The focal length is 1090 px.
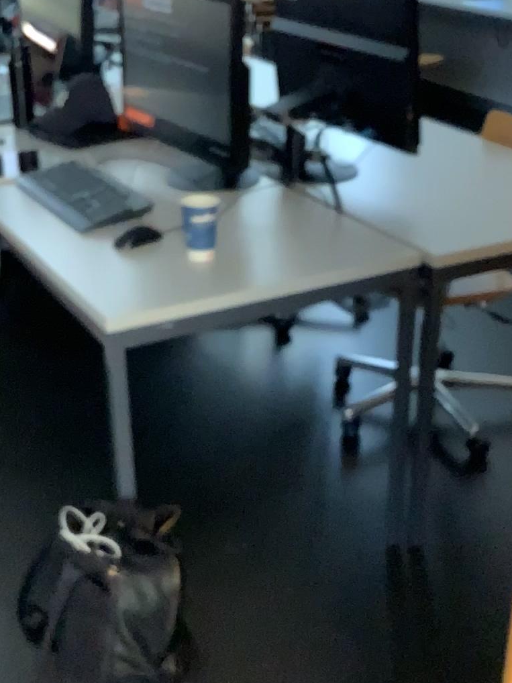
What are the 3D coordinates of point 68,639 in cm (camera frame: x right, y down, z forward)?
(-34, 54, 193)

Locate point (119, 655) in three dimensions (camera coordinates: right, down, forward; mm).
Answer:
(-245, 563, 1921)

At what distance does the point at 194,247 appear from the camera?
2308mm

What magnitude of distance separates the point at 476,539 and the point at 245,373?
42.5 inches

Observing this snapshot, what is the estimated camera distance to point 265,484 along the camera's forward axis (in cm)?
282

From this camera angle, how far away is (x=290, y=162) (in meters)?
2.70

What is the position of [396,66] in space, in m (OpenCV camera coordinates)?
(0.34, -0.67, 2.68)

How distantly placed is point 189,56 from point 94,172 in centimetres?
38

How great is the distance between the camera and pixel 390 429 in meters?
2.51

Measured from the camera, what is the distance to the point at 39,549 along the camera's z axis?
210 cm

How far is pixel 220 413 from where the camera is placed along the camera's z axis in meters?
3.17

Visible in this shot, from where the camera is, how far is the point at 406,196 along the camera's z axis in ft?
8.63

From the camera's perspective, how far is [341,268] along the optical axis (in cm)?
226

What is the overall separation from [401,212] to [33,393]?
134cm

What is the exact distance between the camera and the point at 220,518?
8.78 ft
